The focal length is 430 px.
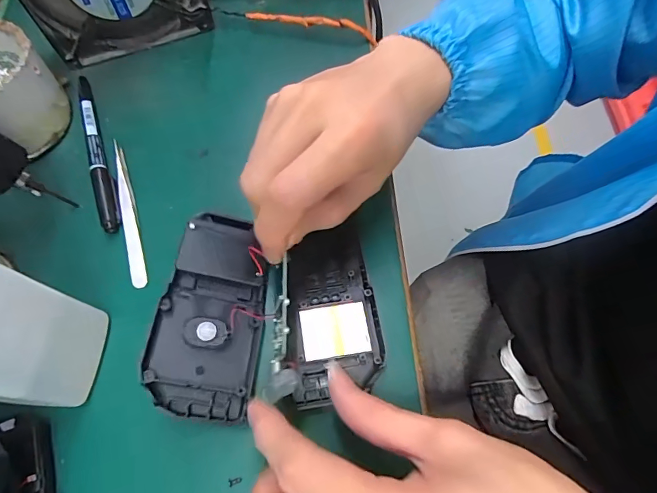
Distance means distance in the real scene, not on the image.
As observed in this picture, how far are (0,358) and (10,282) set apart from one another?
1.27 inches

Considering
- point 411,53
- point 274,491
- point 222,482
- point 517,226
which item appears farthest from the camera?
point 517,226

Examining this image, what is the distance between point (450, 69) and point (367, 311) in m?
0.15

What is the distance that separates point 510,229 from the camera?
0.42 meters

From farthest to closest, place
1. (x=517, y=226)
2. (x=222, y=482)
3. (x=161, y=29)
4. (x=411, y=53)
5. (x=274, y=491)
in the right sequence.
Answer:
(x=517, y=226) → (x=161, y=29) → (x=411, y=53) → (x=222, y=482) → (x=274, y=491)

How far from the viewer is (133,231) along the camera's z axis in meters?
0.28

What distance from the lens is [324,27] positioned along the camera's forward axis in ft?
1.11

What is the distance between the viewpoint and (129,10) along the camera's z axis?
12.33 inches

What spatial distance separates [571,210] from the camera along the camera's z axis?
0.35 m

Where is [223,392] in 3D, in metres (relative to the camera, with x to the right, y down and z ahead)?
(-0.057, 0.079, 0.231)

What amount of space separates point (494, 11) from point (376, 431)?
25.3 cm

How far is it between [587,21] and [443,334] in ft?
0.92

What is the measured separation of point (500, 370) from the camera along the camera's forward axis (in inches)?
14.51

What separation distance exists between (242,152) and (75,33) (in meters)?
0.15

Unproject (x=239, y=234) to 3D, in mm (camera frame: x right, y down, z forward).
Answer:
(-54, -7, 257)

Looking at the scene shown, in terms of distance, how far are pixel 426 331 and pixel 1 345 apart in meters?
0.34

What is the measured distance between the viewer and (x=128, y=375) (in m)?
0.24

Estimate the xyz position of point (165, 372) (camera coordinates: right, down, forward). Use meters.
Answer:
(-0.087, 0.068, 0.229)

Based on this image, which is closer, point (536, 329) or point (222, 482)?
point (222, 482)

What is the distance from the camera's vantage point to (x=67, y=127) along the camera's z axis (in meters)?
0.31

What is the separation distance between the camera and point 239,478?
222mm

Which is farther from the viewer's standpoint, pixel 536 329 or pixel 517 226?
pixel 517 226

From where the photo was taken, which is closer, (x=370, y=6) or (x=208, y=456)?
(x=208, y=456)
